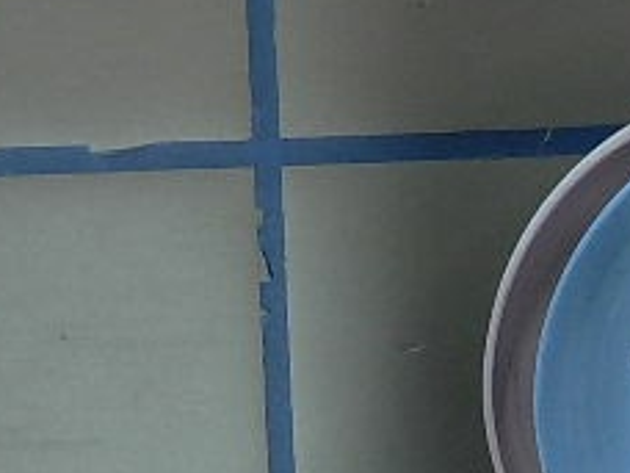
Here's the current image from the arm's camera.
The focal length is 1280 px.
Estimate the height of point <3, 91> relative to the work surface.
roughly 0cm
